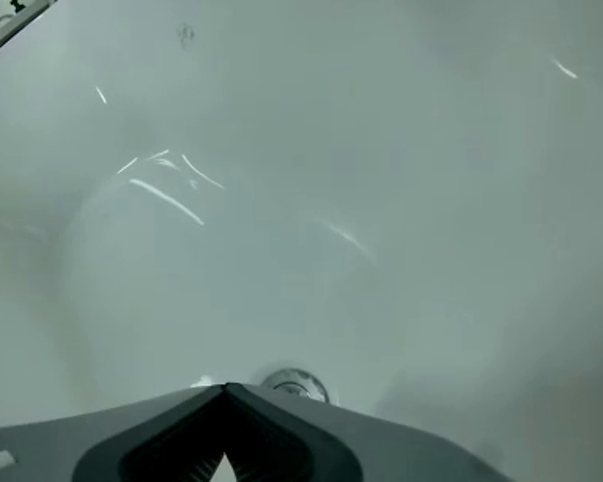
(1) Which is closest to the camera between pixel column 88, row 123 and pixel column 65, row 257?
Solution: Pixel column 65, row 257
(2) depth from camera for pixel column 99, row 73
Solution: 39.1cm
(3) Need depth of pixel column 90, row 230 from the camera.
Solution: 40.5cm
(4) Estimate the camera's range to pixel column 32, row 226.
Solution: 36.7cm
(5) Check: pixel column 136, row 178 nearer than 30cm to camera? Reply YES or NO.
Solution: NO
(6) How far from the camera would you say pixel column 110, row 104 is?
Solution: 44.9cm
(7) Report the point-to-point distance between pixel column 32, row 226 and pixel column 90, row 230.
Solution: 21.2cm
